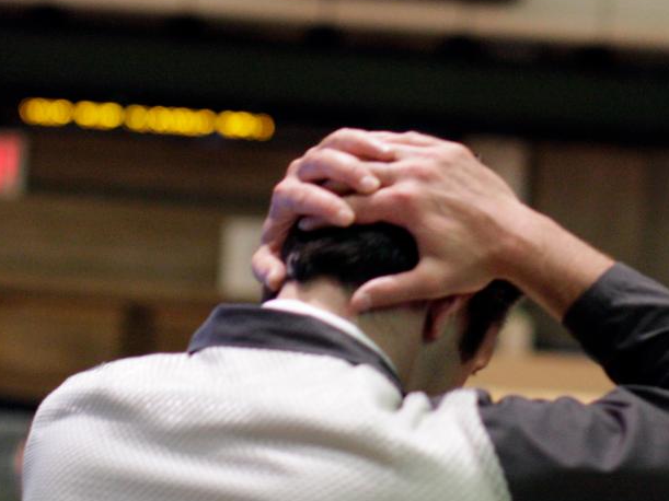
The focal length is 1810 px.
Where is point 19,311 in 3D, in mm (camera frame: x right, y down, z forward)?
(-1245, 241, 7131)

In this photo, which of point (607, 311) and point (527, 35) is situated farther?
point (527, 35)

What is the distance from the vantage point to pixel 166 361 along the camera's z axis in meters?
1.50

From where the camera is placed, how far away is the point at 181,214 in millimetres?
6993

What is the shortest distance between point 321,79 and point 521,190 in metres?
1.09

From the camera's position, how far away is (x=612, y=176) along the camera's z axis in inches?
283

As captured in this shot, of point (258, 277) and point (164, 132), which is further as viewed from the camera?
point (164, 132)

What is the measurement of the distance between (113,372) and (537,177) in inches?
226

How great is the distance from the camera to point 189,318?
719cm

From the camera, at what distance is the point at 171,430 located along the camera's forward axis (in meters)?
1.44

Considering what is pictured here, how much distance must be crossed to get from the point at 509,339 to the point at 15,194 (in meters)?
1.96

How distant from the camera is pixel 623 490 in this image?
1369mm

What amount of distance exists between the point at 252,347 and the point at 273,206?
0.14 metres

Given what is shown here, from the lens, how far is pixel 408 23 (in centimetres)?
643

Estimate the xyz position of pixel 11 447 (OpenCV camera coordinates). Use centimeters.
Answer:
(-128, 78, 720)

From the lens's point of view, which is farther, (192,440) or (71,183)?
(71,183)

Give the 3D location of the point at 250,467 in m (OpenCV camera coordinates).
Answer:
(-0.07, 0.17, 1.40)

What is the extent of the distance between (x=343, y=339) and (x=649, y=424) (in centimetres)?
25

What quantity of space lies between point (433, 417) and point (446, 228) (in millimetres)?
154

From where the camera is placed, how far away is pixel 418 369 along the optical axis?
154cm

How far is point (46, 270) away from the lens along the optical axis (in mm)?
6920
